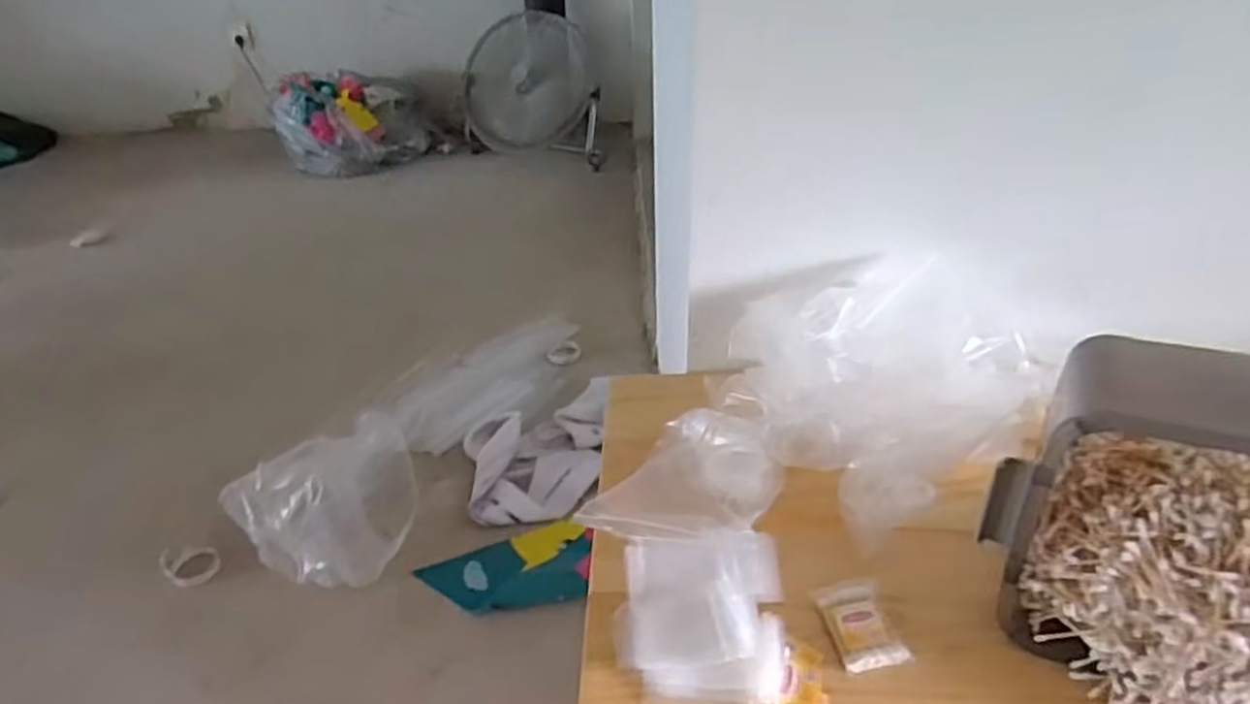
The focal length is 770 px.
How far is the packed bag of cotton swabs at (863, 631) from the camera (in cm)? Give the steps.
Edge pixels: (842, 582), (882, 668)
Actual size ≈ 8.6 cm
Apparent size = √((882 − 842)² + (668 − 582)²) = 95 px
Distance = focal length × actual size / apparent size = 770 × 8.6 / 95 = 69.7 cm
